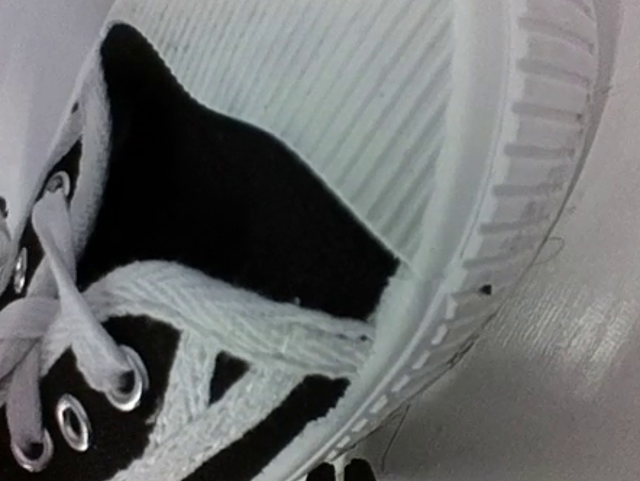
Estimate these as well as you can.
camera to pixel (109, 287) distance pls 6.4 cm
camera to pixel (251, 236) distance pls 5.6 cm
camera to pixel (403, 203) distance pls 4.9 cm
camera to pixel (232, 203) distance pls 5.7 cm
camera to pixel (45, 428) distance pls 6.9 cm
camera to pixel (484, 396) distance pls 8.3 cm
